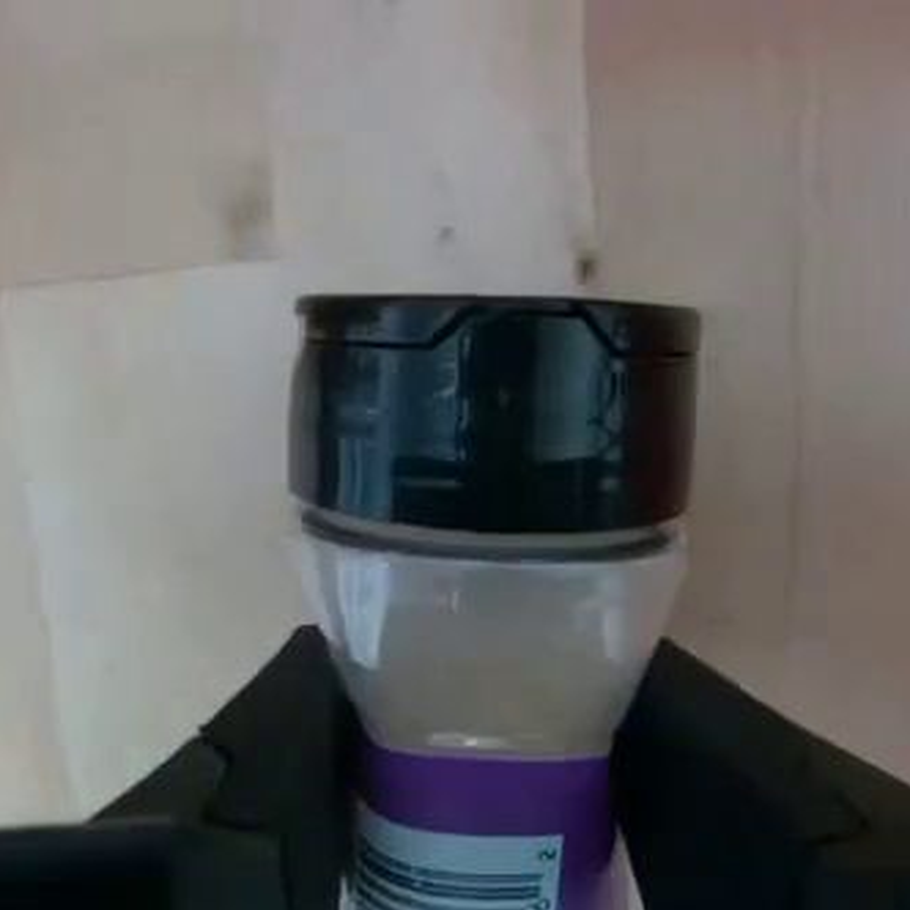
> Tell me the distance from the viewpoint to the dark cap. Measure in inches. Round it.
3 inches.
